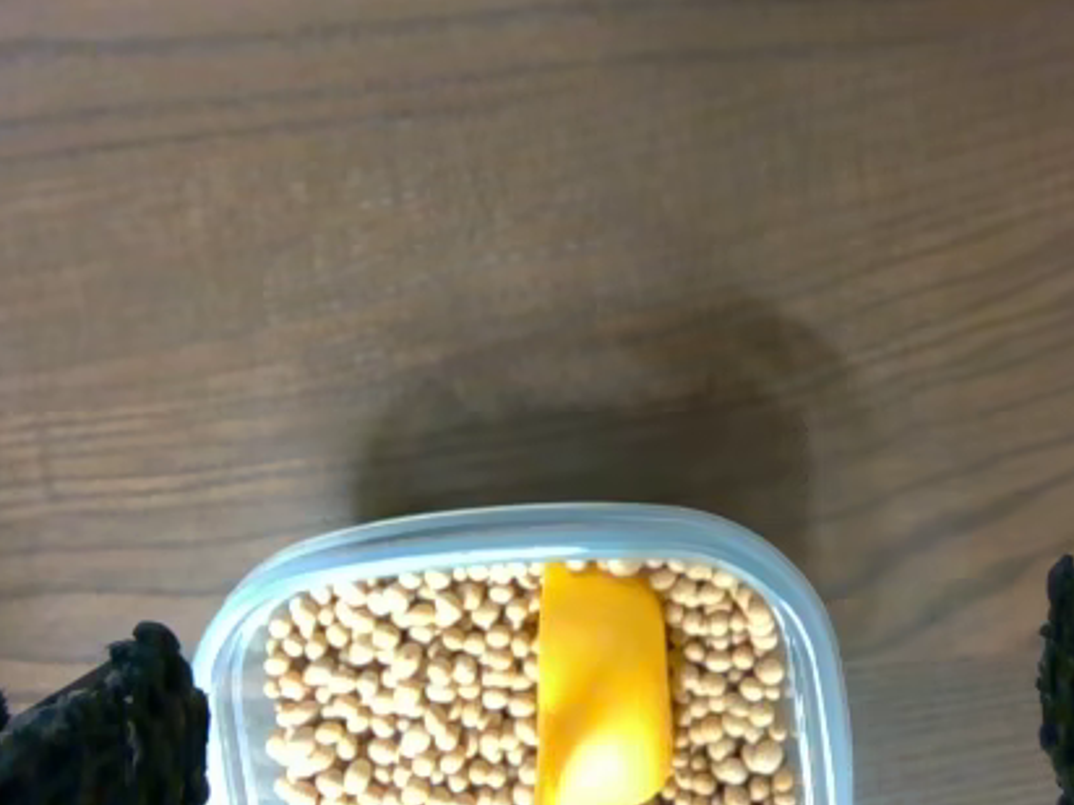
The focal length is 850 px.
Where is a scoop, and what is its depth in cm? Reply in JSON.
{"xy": [606, 696], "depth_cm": 20.6}
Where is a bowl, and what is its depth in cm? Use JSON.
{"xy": [535, 532], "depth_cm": 20.8}
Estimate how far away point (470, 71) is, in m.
0.27
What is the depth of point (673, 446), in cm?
27.3
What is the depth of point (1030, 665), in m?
0.27
